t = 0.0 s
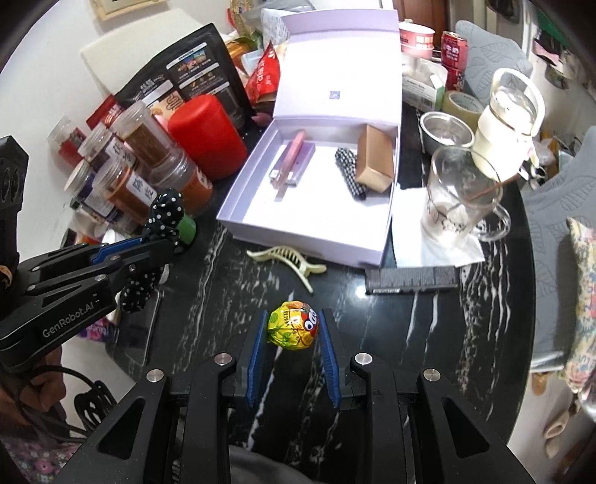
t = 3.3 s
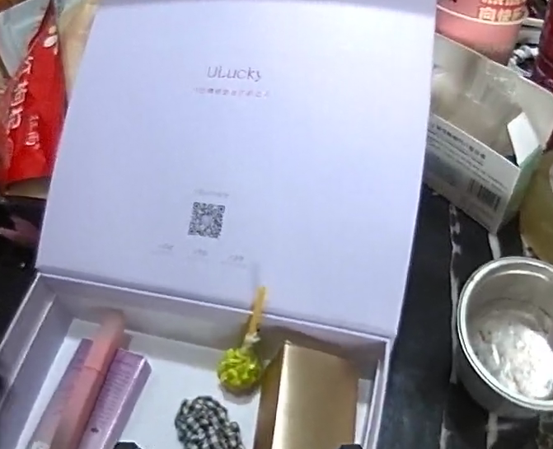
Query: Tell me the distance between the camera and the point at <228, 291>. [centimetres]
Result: 26.8
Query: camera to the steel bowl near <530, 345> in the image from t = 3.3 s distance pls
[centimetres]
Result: 29.5
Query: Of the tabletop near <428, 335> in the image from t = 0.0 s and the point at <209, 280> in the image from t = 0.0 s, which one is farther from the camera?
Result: point at <209, 280> in the image from t = 0.0 s
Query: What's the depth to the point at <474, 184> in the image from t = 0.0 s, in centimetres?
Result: 19.9
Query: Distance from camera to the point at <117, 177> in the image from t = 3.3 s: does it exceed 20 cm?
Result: yes
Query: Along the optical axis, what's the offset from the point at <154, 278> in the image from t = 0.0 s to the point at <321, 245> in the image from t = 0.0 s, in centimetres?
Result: 12.1
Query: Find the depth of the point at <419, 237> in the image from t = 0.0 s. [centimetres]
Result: 26.8
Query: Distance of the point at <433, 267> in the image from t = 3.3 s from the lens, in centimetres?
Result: 34.8
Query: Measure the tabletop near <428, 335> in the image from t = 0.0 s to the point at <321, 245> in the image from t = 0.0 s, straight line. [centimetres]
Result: 16.9
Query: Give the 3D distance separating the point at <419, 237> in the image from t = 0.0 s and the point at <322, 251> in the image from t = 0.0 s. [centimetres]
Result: 13.2
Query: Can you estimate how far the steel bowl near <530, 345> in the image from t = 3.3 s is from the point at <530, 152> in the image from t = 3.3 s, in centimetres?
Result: 13.0
